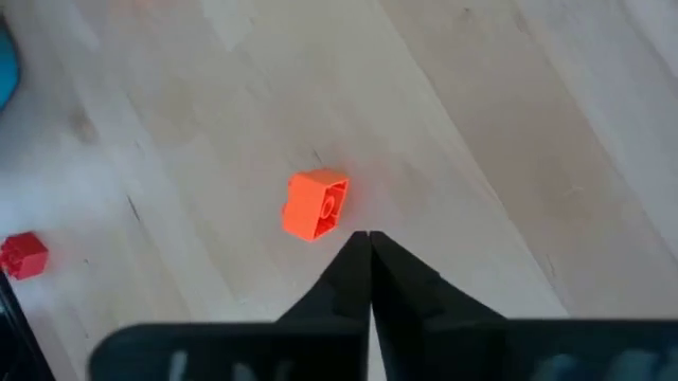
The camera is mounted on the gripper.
- Compared with the red block located at (24, 252), which side is the small orange block located at (316, 186) on in the image, left or right?
- Right.
- The red block located at (24, 252) doesn't move, so does the small orange block located at (316, 186) have to travel farther from the camera or closer to the camera to get to it?
- Farther.
- The small orange block located at (316, 186) stays where it is. Does the red block located at (24, 252) need to move up or down in the image to get there?
- Up.
